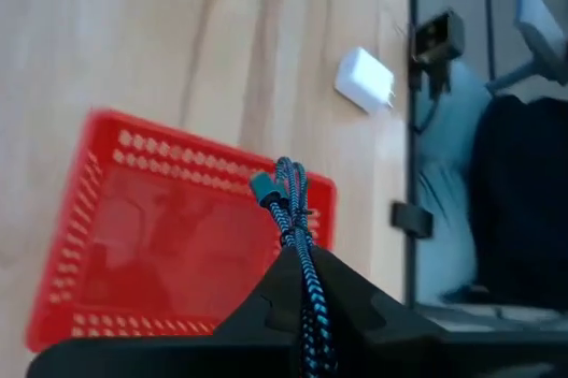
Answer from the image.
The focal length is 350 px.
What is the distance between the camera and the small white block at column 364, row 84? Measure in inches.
12.1in.

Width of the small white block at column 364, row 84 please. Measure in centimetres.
5.7cm.

